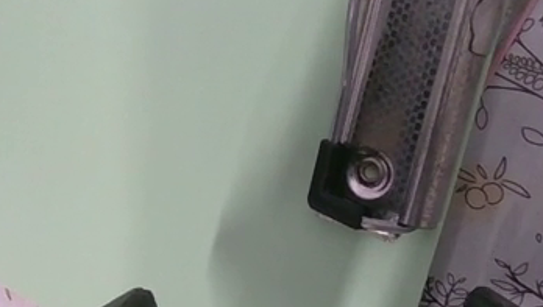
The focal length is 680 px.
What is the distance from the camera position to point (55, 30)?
20.8 cm

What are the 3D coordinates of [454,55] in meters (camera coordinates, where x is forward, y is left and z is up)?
(0.133, -0.036, 0.019)

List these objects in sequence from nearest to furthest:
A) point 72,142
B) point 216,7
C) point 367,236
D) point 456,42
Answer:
point 456,42, point 367,236, point 216,7, point 72,142

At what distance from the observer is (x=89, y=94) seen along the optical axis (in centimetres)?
20.1

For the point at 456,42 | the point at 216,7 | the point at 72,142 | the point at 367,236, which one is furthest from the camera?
the point at 72,142

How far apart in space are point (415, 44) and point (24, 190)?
0.137 meters

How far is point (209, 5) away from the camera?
17.8cm

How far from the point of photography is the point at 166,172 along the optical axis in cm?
18.6

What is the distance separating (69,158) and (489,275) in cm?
12.6

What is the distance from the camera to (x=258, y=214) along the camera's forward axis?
0.171 metres

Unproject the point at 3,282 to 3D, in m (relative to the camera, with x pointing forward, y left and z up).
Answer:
(0.224, 0.088, -0.043)

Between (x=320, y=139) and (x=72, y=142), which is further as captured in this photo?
(x=72, y=142)

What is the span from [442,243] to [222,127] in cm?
6.3

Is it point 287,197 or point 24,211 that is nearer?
point 287,197

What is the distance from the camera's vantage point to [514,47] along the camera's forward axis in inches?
5.75

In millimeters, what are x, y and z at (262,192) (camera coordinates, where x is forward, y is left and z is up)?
(170, 2, -10)

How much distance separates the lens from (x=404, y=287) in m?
0.152

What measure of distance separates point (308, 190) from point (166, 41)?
0.191 ft

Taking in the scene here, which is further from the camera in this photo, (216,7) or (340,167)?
(216,7)

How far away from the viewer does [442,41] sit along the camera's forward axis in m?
0.135

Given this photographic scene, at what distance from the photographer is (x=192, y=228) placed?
18.2 centimetres

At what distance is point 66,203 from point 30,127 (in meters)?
0.027

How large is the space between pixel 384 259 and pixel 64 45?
11.6cm
